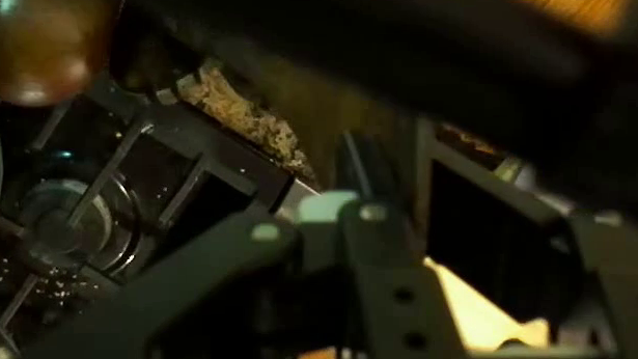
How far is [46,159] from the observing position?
639mm

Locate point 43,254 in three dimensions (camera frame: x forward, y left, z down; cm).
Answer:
(67.5, 24.8, 6.8)

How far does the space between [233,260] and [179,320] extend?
0.052ft

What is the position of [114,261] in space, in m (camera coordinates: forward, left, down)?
(0.686, 0.186, 0.075)

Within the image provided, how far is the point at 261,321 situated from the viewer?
4.80 inches

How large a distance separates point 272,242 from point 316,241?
0.014 metres

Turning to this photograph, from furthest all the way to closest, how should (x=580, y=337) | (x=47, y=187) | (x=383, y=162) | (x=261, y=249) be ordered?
1. (x=47, y=187)
2. (x=383, y=162)
3. (x=261, y=249)
4. (x=580, y=337)

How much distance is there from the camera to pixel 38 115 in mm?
622

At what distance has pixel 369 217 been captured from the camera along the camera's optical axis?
13.0 centimetres

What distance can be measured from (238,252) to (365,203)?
0.094ft

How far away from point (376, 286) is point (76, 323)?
0.130 ft

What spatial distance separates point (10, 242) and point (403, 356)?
0.644 metres

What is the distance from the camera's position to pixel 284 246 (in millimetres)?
120

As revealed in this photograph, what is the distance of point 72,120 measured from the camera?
2.058 ft

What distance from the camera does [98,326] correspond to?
99mm

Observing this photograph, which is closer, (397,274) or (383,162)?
(397,274)

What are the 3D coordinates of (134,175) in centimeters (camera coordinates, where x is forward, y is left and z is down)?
(65.2, 16.0, -0.3)

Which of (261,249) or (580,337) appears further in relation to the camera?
(261,249)

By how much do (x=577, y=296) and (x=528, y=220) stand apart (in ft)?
0.084

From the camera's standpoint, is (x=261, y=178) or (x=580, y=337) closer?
(x=580, y=337)

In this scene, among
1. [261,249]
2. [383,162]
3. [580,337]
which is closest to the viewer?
[580,337]

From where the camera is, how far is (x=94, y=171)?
64.7 cm

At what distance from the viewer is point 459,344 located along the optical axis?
93mm
